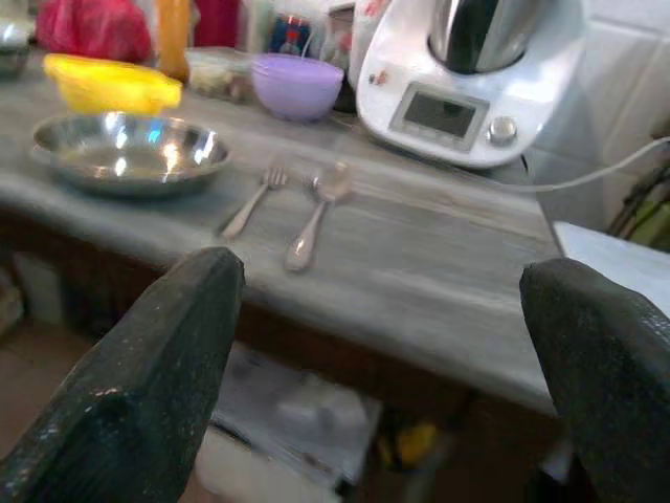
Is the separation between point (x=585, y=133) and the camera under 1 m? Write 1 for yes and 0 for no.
1

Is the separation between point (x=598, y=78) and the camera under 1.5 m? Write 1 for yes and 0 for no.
1

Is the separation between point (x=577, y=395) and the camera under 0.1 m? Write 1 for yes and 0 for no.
1

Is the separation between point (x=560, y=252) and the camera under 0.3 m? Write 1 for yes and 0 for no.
0

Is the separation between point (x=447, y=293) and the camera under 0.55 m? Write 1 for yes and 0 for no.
1

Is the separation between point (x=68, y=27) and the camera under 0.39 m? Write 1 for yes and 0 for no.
0

